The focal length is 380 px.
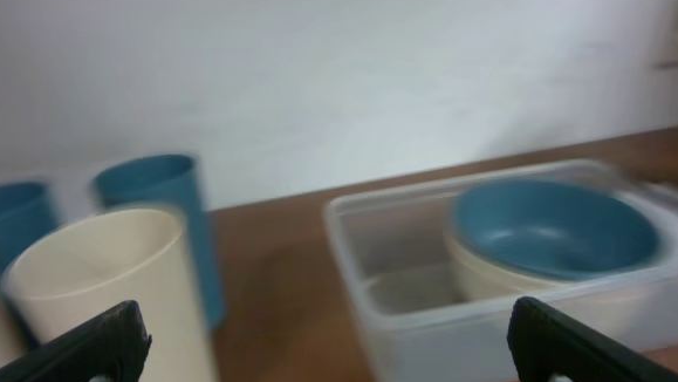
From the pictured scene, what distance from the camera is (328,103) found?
618mm

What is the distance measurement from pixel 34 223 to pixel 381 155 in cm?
51.0

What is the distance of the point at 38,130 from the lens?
0.521 m

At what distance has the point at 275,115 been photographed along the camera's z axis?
603 millimetres

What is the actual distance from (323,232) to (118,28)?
394 mm

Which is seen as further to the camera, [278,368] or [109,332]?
[278,368]

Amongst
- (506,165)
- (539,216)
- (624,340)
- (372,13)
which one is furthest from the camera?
(506,165)

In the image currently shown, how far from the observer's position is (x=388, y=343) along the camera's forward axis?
0.256m

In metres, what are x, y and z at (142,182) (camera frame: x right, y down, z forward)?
(-0.183, -0.008, 0.348)

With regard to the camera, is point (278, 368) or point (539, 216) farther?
point (539, 216)

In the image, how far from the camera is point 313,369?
330 mm

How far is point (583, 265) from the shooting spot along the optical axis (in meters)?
0.374

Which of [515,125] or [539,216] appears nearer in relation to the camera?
[539,216]

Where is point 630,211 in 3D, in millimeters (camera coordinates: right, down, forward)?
(269, 19, 353)

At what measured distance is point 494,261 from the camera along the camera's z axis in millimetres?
311

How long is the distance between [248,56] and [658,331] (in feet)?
1.839

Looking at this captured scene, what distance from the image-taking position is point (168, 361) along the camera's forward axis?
22.1cm

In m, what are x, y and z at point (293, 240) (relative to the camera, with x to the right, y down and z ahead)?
(-0.063, 0.068, 0.522)

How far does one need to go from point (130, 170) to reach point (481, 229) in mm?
358

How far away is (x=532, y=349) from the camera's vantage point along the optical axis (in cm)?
8.7

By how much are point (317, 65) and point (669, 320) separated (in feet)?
1.666

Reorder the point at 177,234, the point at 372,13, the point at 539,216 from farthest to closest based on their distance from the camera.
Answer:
the point at 372,13, the point at 539,216, the point at 177,234

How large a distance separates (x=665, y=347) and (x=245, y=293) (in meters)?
0.393
